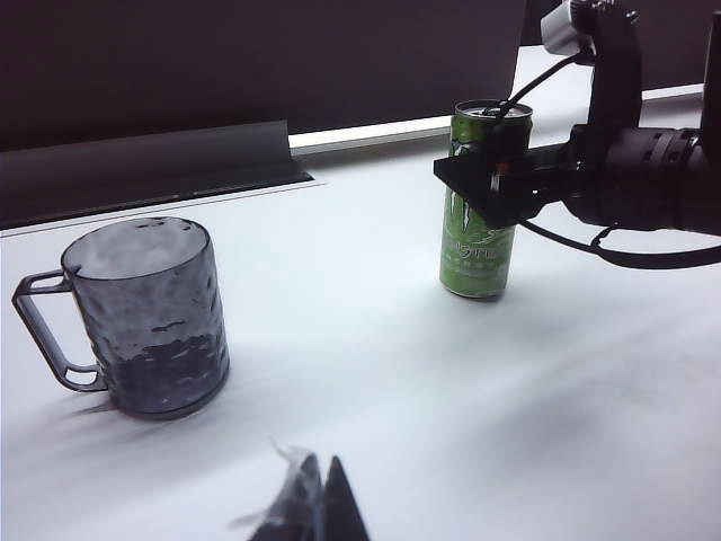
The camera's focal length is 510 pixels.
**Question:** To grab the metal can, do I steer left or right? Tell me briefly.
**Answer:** Should be right.

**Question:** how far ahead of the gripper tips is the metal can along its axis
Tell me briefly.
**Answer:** 28.6 centimetres forward.

